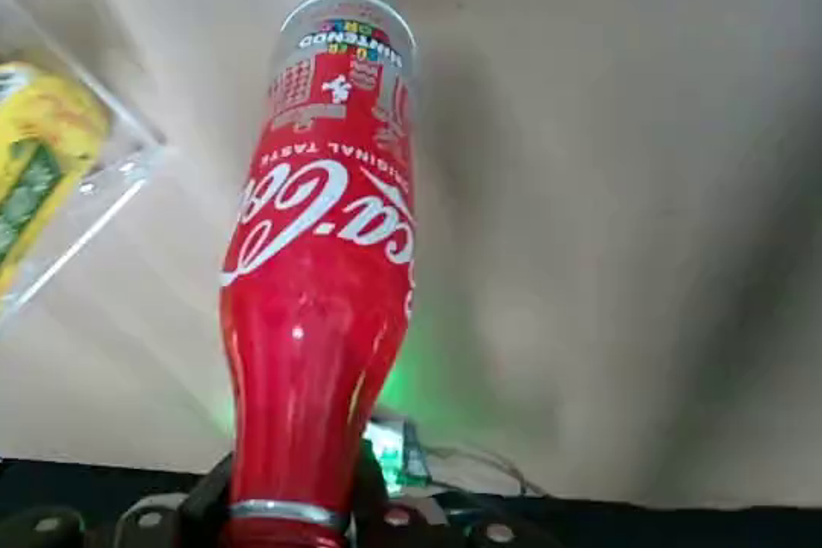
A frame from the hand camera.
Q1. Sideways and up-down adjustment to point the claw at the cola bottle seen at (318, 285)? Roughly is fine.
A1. 0.00 m to the right, then 0.05 m up

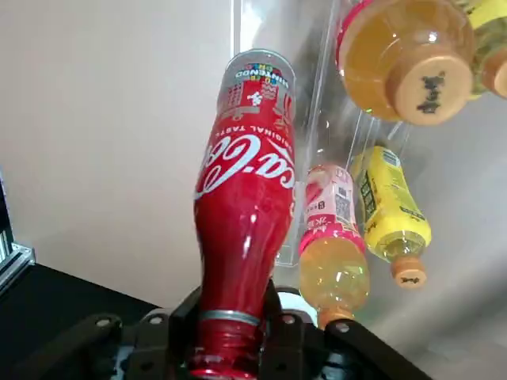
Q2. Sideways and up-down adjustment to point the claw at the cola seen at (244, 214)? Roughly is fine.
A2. 0.00 m to the right, then 0.04 m up

